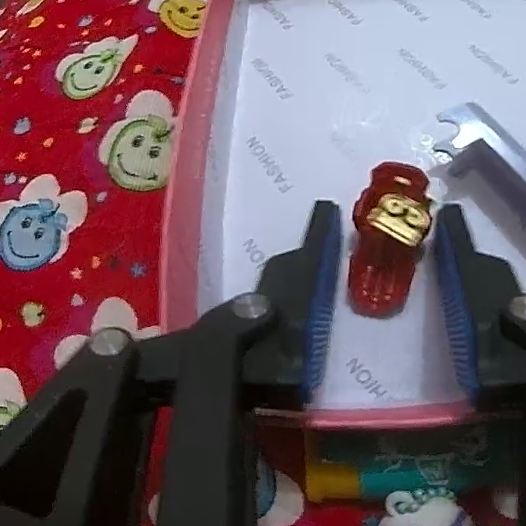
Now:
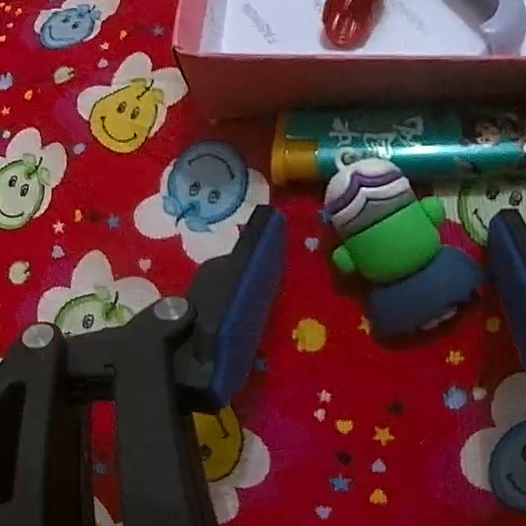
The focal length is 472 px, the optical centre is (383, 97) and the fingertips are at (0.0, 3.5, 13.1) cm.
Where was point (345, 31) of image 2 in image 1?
[380, 291]
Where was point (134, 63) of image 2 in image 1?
[115, 310]
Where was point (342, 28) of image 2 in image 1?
[375, 288]
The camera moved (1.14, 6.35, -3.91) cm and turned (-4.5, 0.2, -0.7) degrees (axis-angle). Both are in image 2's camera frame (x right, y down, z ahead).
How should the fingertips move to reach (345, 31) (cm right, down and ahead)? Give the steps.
Same point in image 1: (380, 291)
Lens distortion: large, but it has little effect on this depth
Corrected for the turn = (380, 291) rotated by (4.5, -0.2, 0.7) degrees = (376, 249)
Shift in y = 249 - 31 = 218 px
Pixels from centre = 249 - 97 = 152 px
Depth = (focal length * move down - pixels from centre * move ahead) / shift = (472 * 6.35 - 152 * (-3.91)) / 218 = (2997.2 - (-594.32)) / 218 = 3591.52 / 218 = 16.5 cm
Right of the camera = (x - centre x) * depth / focal length = (345 - 383) * 16.5 / 472 = -1.3 cm
Down from the camera = (y - centre y) * depth / focal length = (31 - 97) * 16.5 / 472 = -2.3 cm
From the fingertips = (right, down, depth) - fingertips = (-1.3, -2.3, 16.5) - (0.0, 3.5, 13.1) = (-1.3, -5.8, 3.4) cm
Would closing now pinch that exact spot? no
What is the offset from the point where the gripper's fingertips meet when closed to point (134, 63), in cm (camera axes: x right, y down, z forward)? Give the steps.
Same point in image 1: (115, 310)
Lens distortion: too large to triangulate
Depth by eye ~ 15.1 cm
Right of the camera ~ -8.8 cm
Down from the camera ~ -1.2 cm
From the fingertips = (right, down, depth) - fingertips = (-8.8, -1.2, 15.1) - (0.0, 3.5, 13.1) = (-8.8, -4.7, 2.0) cm
Would closing now pinch that exact spot? no
